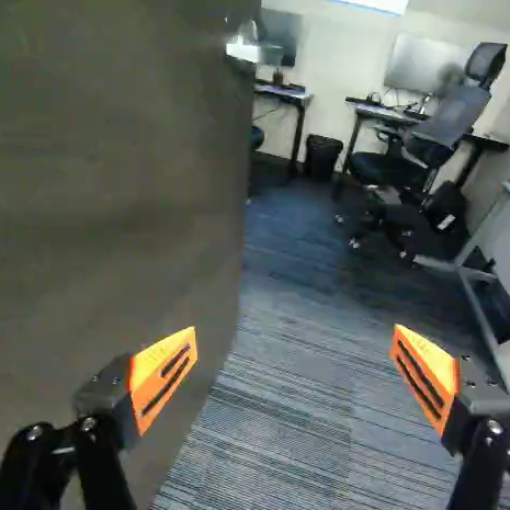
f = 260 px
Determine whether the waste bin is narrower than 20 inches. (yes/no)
yes
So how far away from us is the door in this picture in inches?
10.4
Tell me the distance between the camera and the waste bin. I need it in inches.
102.7
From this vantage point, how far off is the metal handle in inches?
17.0
